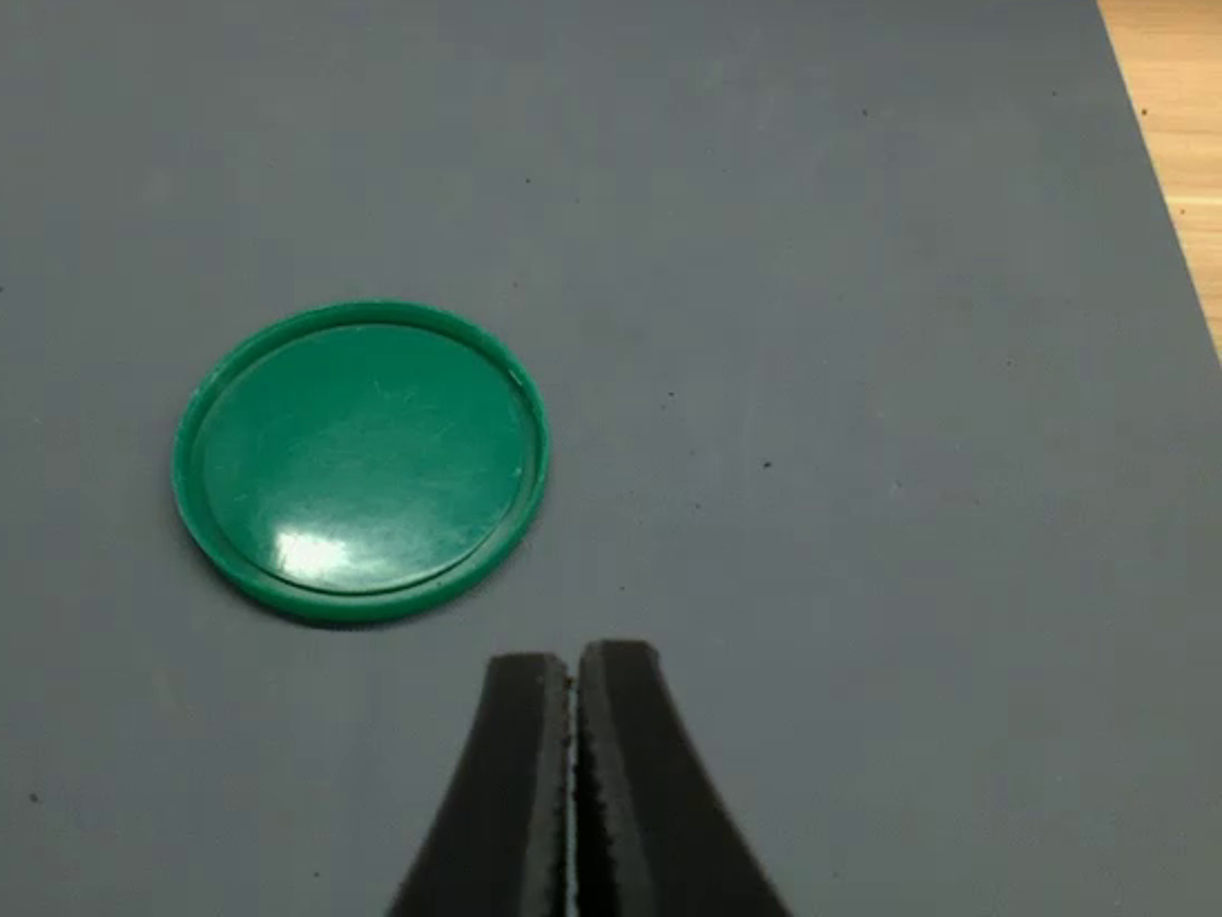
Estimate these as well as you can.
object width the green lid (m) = 0.09
